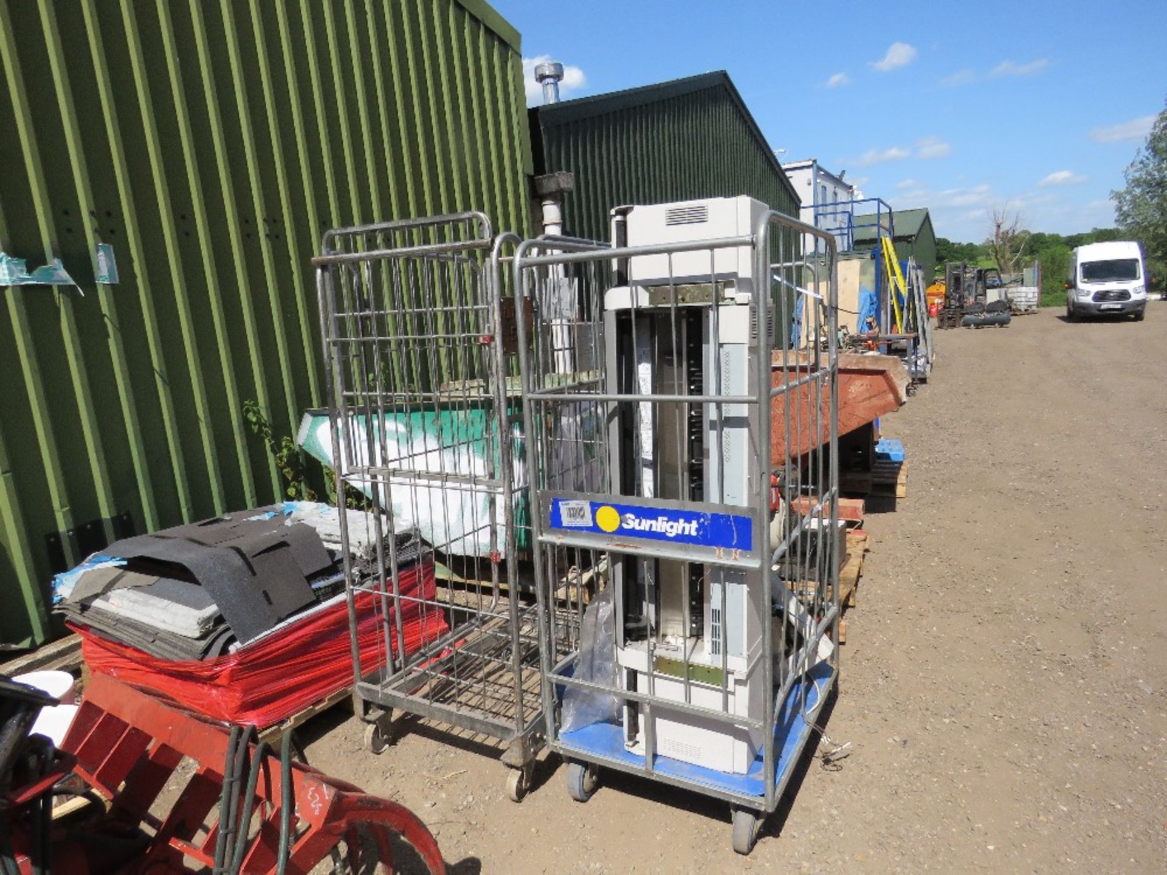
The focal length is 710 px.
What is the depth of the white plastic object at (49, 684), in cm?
323.8
